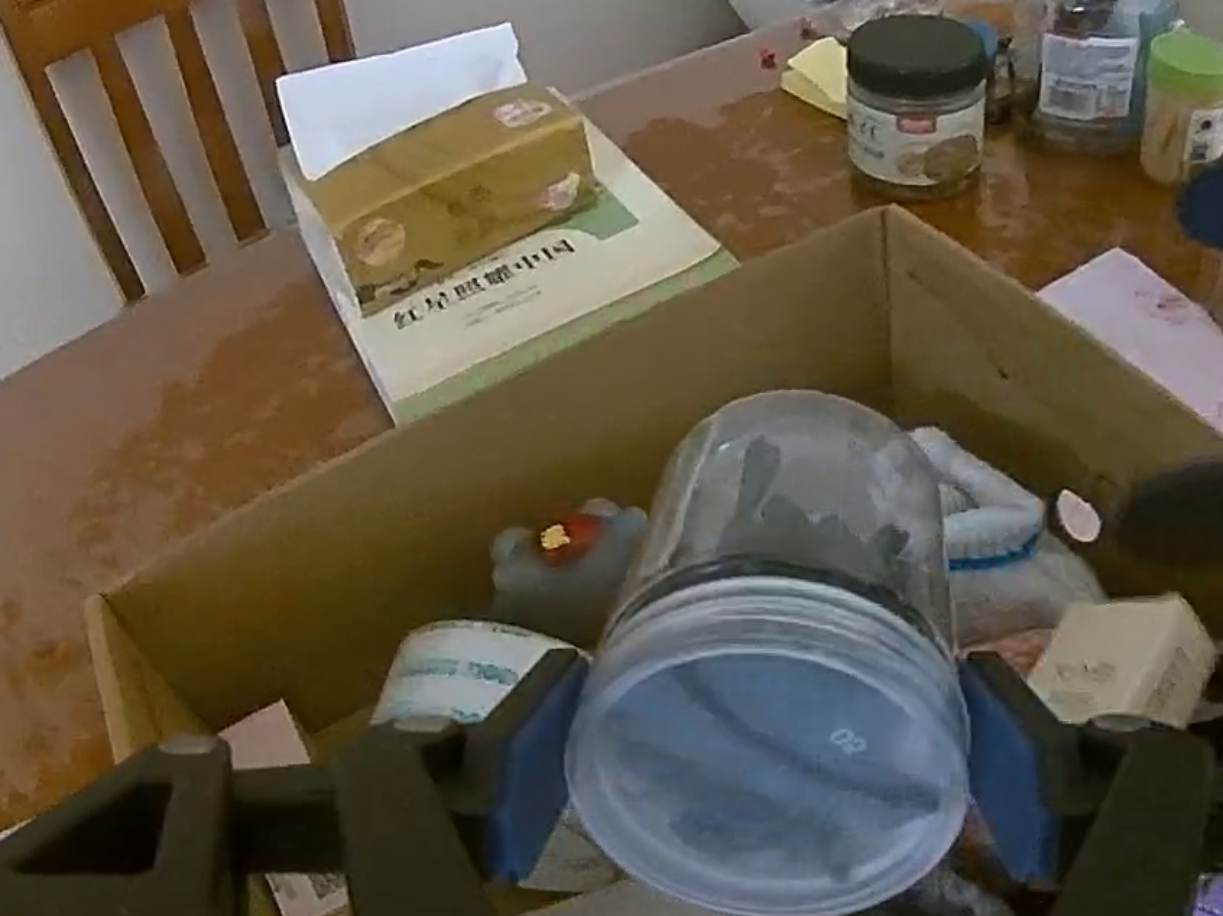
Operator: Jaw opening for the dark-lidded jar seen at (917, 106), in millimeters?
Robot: 69 mm.
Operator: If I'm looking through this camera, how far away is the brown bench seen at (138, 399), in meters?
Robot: 0.479 m.
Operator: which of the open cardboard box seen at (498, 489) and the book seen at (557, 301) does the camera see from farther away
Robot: The book.
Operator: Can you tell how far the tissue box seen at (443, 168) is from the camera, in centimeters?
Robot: 45.8 cm.
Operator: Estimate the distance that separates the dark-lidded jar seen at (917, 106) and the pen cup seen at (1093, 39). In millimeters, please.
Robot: 107 mm.
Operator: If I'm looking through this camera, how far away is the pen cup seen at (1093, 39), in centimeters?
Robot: 51.9 cm.
